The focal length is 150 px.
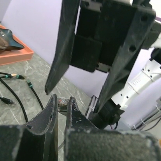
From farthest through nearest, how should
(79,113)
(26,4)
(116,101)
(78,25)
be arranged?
(26,4), (116,101), (78,25), (79,113)

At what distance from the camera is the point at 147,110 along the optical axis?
86.1 cm

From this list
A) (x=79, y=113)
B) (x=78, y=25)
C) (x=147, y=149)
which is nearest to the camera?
(x=147, y=149)

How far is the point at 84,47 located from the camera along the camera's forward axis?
21.2 centimetres

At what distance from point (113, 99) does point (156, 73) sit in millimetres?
163

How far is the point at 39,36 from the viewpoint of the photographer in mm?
864

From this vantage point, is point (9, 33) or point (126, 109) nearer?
point (9, 33)

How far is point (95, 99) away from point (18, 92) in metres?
0.482

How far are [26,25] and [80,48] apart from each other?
2.520 ft

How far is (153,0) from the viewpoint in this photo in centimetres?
68.6

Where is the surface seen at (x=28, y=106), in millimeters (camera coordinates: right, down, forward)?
(-166, 84, 474)

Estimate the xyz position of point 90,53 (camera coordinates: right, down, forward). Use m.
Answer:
(0.013, -0.038, 0.214)

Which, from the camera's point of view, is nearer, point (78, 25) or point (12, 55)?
point (78, 25)

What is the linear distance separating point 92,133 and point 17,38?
0.799 m

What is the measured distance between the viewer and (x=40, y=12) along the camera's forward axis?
827 mm

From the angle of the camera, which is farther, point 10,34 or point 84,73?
point 84,73

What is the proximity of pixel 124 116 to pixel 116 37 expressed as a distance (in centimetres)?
78.2

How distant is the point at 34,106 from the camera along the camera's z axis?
0.495 m

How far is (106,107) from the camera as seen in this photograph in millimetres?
554

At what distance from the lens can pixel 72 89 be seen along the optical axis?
784 mm

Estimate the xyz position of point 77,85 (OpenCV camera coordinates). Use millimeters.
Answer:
(-20, 31, 898)

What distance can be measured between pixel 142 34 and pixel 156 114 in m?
0.768

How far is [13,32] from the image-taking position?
0.891 m
